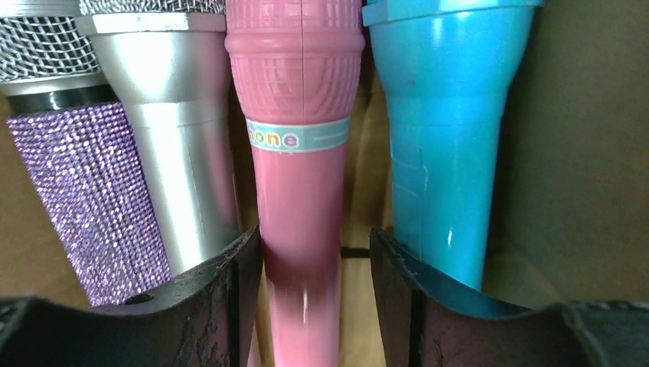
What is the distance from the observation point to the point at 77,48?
0.112 meters

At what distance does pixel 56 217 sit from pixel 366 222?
0.128 meters

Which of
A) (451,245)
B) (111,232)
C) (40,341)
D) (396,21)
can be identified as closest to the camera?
(40,341)

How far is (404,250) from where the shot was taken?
110mm

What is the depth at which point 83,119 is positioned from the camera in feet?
0.386

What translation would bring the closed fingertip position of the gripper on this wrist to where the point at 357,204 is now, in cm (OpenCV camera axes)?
(1.9, -1.2, 0.1)

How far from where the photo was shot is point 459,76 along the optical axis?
0.297ft

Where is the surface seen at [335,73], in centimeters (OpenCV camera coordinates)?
(0.3, -3.4, 9.9)

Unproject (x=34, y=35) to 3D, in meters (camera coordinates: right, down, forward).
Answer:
(-0.095, -0.049, 0.107)

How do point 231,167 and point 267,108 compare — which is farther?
point 231,167

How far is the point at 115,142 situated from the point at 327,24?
91mm

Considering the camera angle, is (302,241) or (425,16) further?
(302,241)

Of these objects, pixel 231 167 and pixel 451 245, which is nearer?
pixel 451 245

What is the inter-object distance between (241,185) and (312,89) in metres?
0.068

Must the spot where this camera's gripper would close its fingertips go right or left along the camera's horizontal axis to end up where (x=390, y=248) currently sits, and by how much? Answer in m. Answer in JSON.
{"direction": "right", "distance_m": 0.026}

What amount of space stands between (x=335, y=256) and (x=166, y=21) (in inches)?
3.87

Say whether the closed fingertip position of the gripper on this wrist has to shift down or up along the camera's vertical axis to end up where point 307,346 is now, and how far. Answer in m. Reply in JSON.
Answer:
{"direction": "down", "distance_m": 0.048}

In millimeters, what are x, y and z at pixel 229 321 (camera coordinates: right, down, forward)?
(-26, 38, 91)

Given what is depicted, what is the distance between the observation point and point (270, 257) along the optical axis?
128 millimetres

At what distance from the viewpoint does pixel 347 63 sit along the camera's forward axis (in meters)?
0.101

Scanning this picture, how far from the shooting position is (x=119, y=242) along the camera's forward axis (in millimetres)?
138

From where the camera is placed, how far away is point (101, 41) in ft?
0.330

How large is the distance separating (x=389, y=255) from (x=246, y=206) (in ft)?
0.247

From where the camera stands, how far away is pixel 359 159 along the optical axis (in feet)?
0.457

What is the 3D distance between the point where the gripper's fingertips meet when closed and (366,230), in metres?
0.024

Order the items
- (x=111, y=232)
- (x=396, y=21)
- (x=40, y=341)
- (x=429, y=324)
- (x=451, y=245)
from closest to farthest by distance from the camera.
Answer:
(x=40, y=341) < (x=429, y=324) < (x=396, y=21) < (x=451, y=245) < (x=111, y=232)

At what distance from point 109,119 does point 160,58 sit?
0.037 metres
